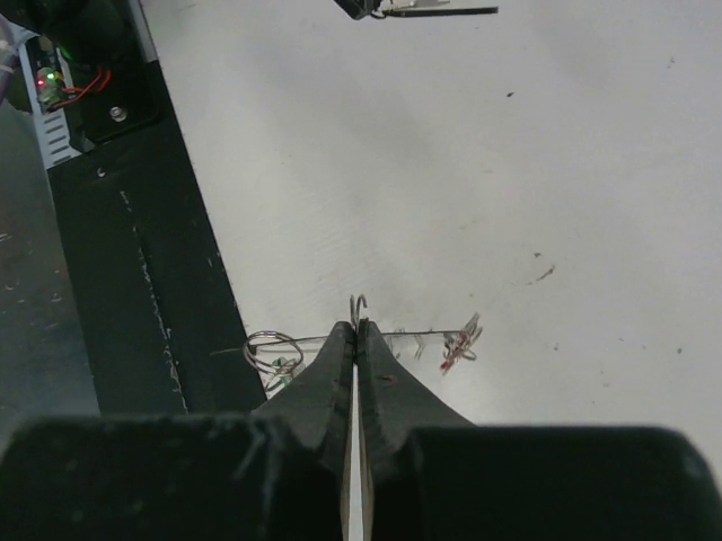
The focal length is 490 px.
> Say the depth of pixel 441,335. Answer in cm. A rough figure will do. Answer in a sentence.
I'd estimate 37cm.
> Distance of pixel 12,285 relative to pixel 450,50, in cm? A rough figure will do. Tell me briefly.
~43cm
> Give me the direct distance from pixel 441,335 to pixel 455,373. Answer in cm. A rough figure will do. Tell me briefly.
Close to 3cm.
